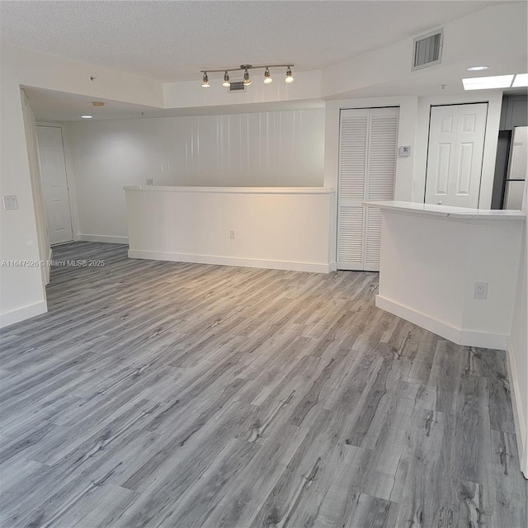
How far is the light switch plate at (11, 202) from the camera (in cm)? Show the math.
Edges: (10, 195), (10, 210)
Physical size ≈ 13.7 cm
Apparent size = 210 − 195 = 15 px
Focal length ≈ 420 px
Distance = focal length × physical size / apparent size = 420 × 13.7 / 15 = 383.6 cm
